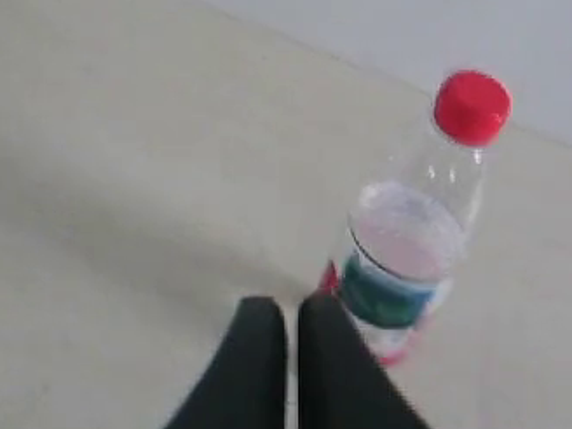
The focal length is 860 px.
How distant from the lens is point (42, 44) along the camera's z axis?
25.48 inches

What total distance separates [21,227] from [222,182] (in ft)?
0.454

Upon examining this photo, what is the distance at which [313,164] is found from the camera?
25.18 inches

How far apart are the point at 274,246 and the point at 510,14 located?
0.820 ft

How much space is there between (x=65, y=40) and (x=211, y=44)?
0.115 m

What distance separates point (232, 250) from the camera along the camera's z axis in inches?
22.75

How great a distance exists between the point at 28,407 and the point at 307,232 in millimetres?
213

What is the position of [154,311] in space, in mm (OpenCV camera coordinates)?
(-81, 59, 538)

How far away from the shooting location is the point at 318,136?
2.158ft

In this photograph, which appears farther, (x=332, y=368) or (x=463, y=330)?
(x=463, y=330)

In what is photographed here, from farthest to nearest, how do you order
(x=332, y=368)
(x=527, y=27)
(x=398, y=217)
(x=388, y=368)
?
(x=527, y=27) > (x=388, y=368) > (x=398, y=217) > (x=332, y=368)

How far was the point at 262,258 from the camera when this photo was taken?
22.78 inches

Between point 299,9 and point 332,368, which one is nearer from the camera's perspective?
point 332,368

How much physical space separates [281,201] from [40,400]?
0.210 metres

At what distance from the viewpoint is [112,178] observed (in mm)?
590

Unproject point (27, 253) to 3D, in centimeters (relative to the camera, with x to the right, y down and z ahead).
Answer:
(-16.0, 2.4, 54.1)

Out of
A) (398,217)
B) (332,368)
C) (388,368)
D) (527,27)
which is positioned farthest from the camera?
(527,27)

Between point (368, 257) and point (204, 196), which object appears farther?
point (204, 196)

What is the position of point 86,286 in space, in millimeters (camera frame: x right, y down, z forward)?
(-122, 44, 538)

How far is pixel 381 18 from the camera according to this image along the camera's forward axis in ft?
2.200

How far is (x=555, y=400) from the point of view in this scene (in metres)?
0.565

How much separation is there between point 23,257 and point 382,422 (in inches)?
19.14

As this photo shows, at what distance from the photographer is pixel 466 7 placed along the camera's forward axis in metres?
0.639
